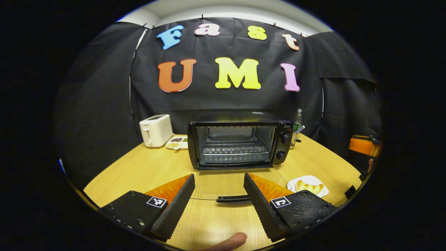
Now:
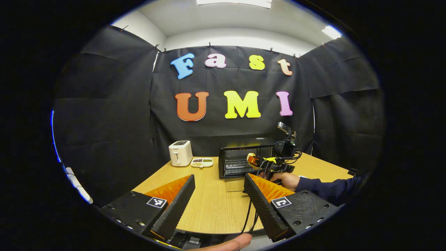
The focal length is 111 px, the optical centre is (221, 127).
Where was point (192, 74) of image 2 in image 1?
[179, 43]
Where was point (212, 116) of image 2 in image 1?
[199, 85]
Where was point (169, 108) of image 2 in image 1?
[150, 79]
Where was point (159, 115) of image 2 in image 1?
[140, 89]
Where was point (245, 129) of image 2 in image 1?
[240, 102]
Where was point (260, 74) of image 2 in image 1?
[261, 43]
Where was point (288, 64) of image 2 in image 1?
[294, 39]
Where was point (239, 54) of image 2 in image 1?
[236, 24]
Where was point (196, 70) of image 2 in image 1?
[184, 39]
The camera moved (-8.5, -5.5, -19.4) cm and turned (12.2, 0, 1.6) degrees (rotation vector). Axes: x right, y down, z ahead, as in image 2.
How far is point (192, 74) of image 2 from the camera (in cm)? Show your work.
Same point in image 1: (179, 43)
Lens distortion: too large to triangulate
Estimated depth ≈ 98.2 cm
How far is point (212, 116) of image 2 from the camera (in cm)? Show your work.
Same point in image 1: (199, 85)
Lens distortion: too large to triangulate
Estimated depth ≈ 100.0 cm
